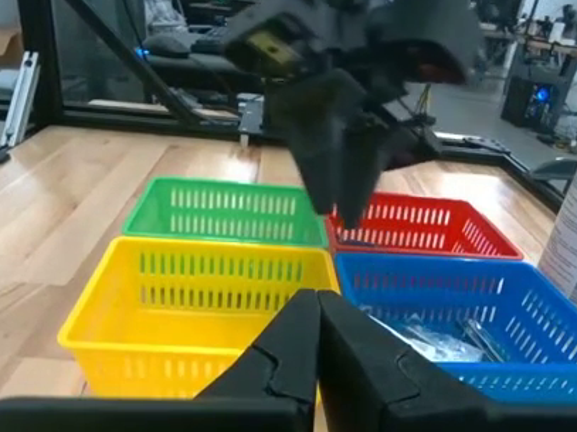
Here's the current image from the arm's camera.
what depth is the trays at (376, 285) at
(in inches)
13.4 inches
Can you tell how far point (457, 240) is from the camera in inches?
17.7 inches
Estimate how far from the lens point (372, 291) is. (in inches)
13.4 inches
How far does point (451, 346) lie from the point of view of this shot in inches?
12.4 inches
Less than 300 inches from the camera: is that where point (526, 102) is?
Yep
Camera distance of point (464, 214) in inches?
17.5 inches
